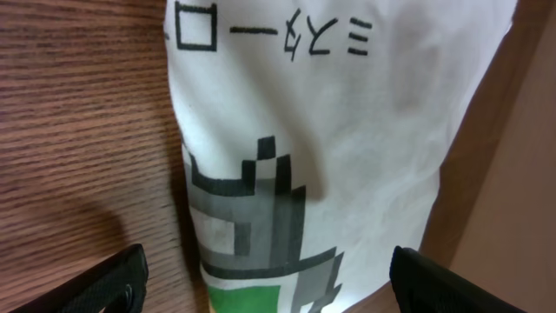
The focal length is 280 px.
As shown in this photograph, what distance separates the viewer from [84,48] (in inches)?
2.93

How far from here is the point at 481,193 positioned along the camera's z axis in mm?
323

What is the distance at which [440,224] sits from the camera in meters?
0.290

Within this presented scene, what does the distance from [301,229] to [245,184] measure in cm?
3.5

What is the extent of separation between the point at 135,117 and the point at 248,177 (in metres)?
0.040

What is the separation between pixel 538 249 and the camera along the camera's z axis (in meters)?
0.295

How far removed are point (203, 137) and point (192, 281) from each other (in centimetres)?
7.7

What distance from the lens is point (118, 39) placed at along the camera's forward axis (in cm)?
7.8

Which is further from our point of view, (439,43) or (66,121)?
(439,43)

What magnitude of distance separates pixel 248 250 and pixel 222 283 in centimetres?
1.8

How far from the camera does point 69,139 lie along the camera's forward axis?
0.080m

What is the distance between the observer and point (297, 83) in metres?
0.092

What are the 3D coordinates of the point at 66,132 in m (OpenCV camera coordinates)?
(-0.059, -0.006, 0.079)

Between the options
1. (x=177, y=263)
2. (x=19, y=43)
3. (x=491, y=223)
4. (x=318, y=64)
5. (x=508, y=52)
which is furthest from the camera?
(x=491, y=223)

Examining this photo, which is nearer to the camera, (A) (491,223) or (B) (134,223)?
(B) (134,223)

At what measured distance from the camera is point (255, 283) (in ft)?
0.373

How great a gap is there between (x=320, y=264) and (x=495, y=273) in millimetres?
331

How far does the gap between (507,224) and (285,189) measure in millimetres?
336

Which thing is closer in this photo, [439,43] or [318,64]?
[318,64]

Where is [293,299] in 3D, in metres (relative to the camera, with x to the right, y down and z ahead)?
(0.008, 0.066, 0.128)

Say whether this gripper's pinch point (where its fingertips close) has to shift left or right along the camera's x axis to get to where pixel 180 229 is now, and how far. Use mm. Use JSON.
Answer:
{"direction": "left", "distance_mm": 38}

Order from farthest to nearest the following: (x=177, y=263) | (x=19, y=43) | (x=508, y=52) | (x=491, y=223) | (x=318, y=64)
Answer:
(x=491, y=223) → (x=508, y=52) → (x=177, y=263) → (x=318, y=64) → (x=19, y=43)

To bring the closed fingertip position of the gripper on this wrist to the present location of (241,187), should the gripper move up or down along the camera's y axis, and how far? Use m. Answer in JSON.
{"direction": "up", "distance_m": 0.024}

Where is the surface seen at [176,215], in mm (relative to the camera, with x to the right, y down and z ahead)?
(-38, 23, 109)

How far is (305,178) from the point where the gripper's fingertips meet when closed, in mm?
30

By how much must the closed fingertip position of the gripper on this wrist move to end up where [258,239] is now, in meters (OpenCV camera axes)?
(-0.006, -0.004, 0.010)

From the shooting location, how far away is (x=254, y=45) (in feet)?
0.260
